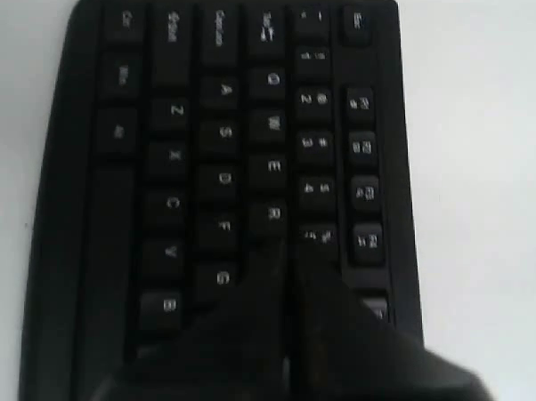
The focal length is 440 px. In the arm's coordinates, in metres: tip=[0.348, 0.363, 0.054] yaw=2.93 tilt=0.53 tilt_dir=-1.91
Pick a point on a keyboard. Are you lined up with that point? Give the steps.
Keyboard: pixel (223, 125)
Where the gripper would land: (278, 279)
Offset right in the image ≈ -0.023 m
Offset up in the image ≈ 0.058 m
Image right, in the arm's axes = (cos(yaw), sin(yaw)) = (cos(2.93), sin(2.93)) = (-0.978, 0.210)
Image up, in the arm's axes = (-sin(yaw), cos(yaw)) = (-0.210, -0.978)
Move = offset right × image right + offset up × image up = -0.023 × (-0.978, 0.210) + 0.058 × (-0.210, -0.978) = (0.010, -0.062) m
Goal = tip + move = (0.348, 0.363) + (0.010, -0.062) = (0.358, 0.301) m
Distance to move = √(0.010² + (-0.062)²) = 0.063 m
Lined up (within 0.02 m)? 0.063 ≥ 0.02, so no
